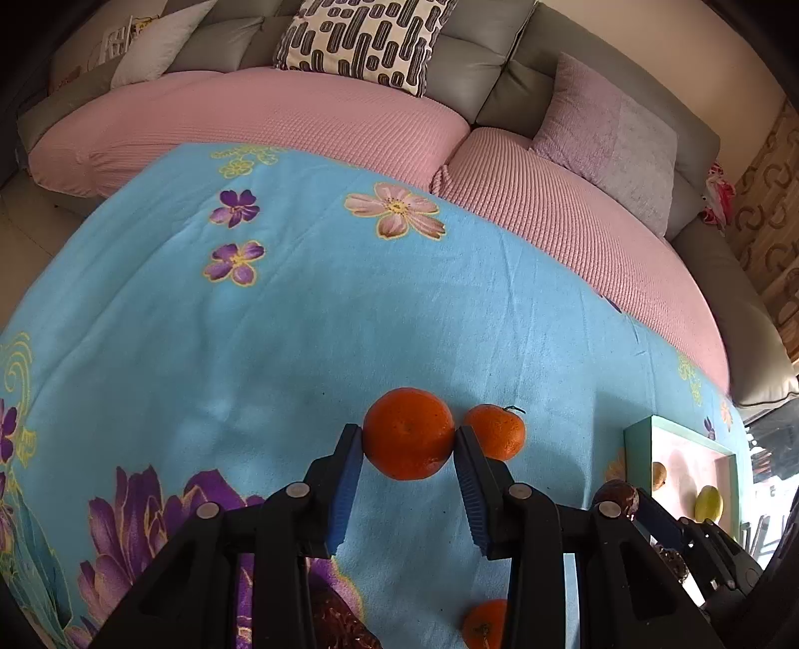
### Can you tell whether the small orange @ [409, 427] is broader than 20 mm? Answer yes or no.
Yes

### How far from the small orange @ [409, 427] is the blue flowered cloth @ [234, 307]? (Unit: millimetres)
Roughly 128 mm

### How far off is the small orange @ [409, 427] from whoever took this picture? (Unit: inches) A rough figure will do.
Roughly 4 in

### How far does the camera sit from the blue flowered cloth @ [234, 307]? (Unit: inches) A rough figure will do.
Roughly 6 in

